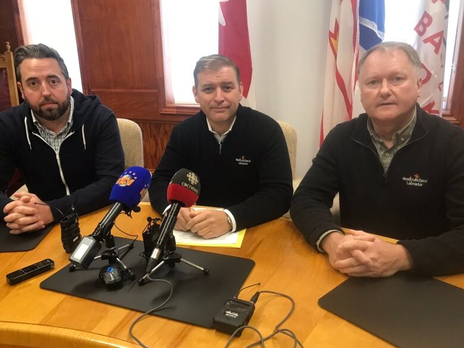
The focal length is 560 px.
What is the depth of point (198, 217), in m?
1.592
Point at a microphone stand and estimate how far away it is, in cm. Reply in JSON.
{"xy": [171, 260], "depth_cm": 142.6}
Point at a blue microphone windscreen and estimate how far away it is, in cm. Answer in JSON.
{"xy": [131, 187], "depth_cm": 139.7}
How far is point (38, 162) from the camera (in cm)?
209.3
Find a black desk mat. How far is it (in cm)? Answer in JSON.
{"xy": [151, 294], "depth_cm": 132.6}
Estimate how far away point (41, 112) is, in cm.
204.9
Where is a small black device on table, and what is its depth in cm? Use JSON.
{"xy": [30, 271], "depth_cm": 141.7}
